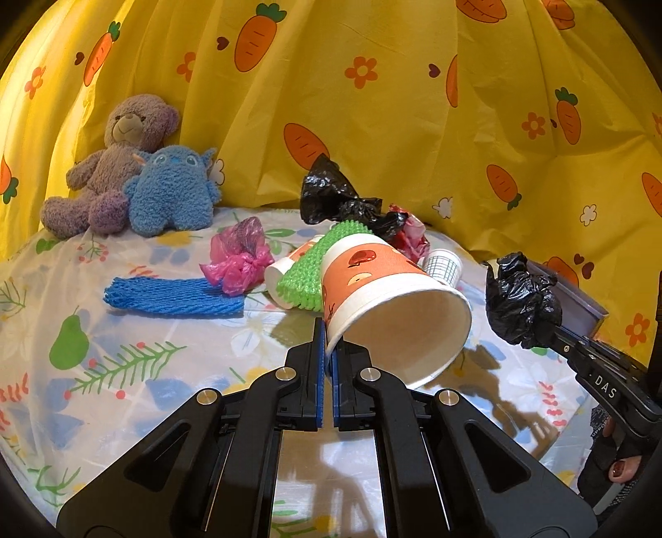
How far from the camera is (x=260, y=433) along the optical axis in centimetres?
5.3

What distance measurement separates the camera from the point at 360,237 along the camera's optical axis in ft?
0.521

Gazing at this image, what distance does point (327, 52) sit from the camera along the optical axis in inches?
16.37

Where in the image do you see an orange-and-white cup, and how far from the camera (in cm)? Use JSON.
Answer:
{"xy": [385, 286], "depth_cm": 10.1}

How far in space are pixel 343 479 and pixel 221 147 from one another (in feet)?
1.801

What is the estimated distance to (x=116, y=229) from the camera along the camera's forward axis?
337 mm

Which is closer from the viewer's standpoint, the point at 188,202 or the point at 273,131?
the point at 188,202

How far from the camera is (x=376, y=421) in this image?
0.063 m

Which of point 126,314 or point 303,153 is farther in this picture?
point 303,153

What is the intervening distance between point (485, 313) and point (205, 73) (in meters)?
0.686

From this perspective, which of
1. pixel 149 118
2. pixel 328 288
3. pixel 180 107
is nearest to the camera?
pixel 328 288

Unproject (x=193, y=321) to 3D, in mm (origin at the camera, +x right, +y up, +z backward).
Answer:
(-140, -61, -232)

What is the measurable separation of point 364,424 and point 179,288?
10.58 inches

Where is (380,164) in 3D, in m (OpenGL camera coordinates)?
(0.117, 0.220, -0.521)

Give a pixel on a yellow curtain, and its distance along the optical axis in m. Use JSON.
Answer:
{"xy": [372, 104], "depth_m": 0.461}

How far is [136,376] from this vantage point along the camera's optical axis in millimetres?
153

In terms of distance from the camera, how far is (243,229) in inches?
11.58

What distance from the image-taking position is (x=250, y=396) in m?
0.066

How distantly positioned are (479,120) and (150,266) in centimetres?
80.1
